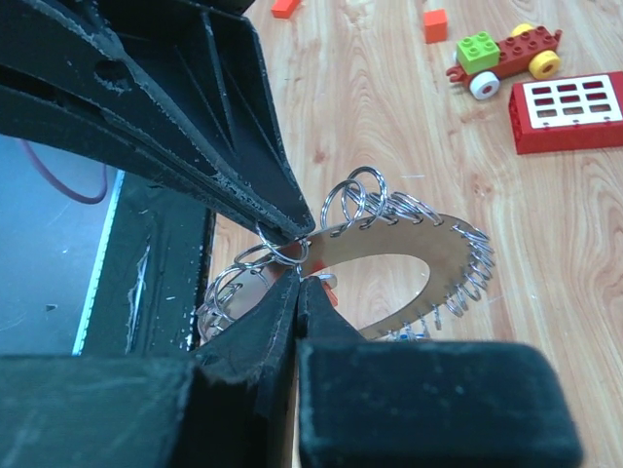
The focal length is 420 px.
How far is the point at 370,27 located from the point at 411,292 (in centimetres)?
36.3

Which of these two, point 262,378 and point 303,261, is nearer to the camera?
point 262,378

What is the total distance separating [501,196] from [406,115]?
0.140 metres

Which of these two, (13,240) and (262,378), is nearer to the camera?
(262,378)

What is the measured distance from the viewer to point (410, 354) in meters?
0.034

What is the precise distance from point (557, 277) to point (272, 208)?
30.1 cm

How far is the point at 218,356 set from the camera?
7.9cm

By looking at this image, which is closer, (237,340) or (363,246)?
(237,340)

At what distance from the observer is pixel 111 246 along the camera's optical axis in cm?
47.0

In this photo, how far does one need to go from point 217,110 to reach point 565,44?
473mm

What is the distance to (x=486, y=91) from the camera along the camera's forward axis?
1.417 ft

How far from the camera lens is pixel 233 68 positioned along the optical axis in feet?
0.491

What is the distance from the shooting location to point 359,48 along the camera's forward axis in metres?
0.526

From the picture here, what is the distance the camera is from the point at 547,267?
13.66 inches

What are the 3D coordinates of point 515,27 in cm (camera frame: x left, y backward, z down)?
(-23.8, -47.8, -24.0)

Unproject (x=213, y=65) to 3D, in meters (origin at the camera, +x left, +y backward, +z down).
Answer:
(0.031, -0.131, -0.053)

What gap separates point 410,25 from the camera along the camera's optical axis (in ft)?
1.715

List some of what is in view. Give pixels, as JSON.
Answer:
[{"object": "keyring", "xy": [441, 243]}]
